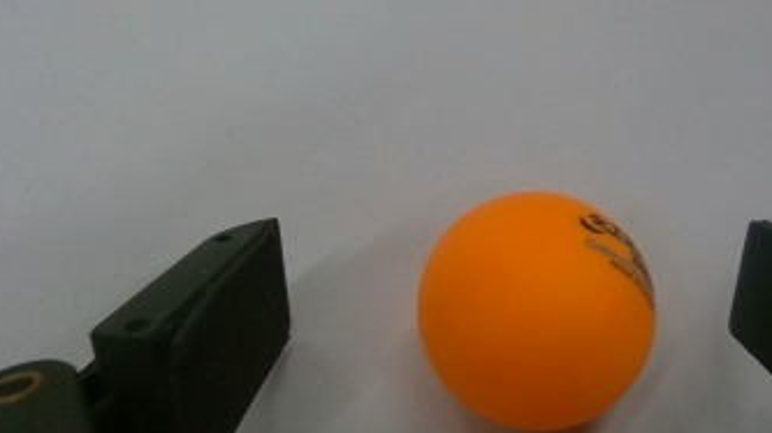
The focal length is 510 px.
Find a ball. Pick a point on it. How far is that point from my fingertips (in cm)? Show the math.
Where the fingertips would meet: pixel (501, 245), depth ≈ 11.2 cm
Ball: pixel (536, 309), depth ≈ 7.3 cm
Forward = object depth − fingertip depth = 7.3 − 11.2 = -3.9 cm
Right of the fingertips ≈ 0.2 cm
Down from the fingertips ≈ 0.9 cm
Straight-line distance = √(forward² + right² + down²) = √((-3.9)² + 0.2² + 0.9²) = 4.0 cm
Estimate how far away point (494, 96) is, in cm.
14.1
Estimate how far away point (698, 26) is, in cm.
16.6
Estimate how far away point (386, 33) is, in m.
0.149
